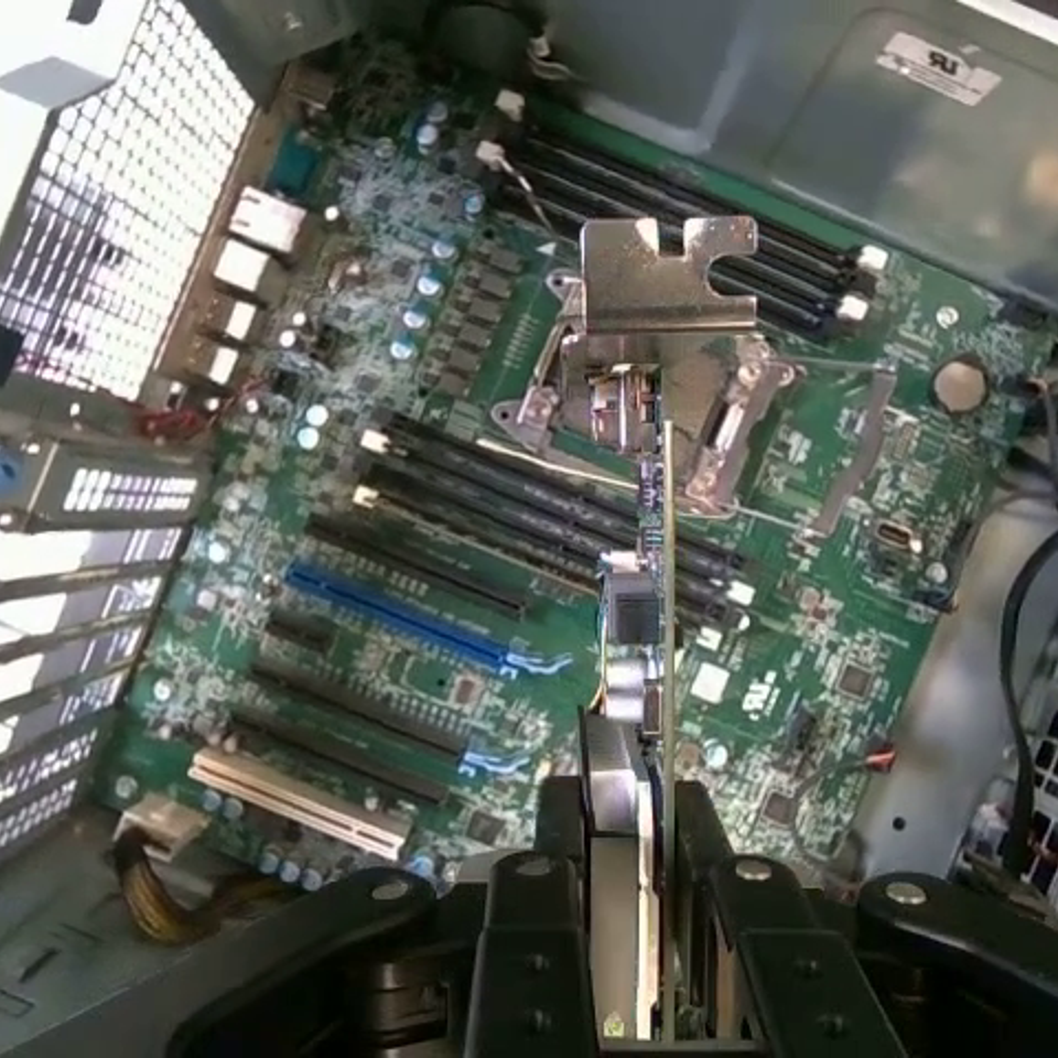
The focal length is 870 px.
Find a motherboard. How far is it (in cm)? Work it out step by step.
Pixel: (366, 682)
Edges: (221, 417), (915, 673)
Apparent span = sqrt((915 - 221)^2 + (673 - 417)^2) = 740 px
Physical span ≈ 28.9 cm
Depth = focal length * physical span / apparent span = 870 * 28.9 / 740 = 34.0 cm
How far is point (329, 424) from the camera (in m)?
0.34
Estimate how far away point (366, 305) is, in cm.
33.5
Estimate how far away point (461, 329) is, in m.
0.33
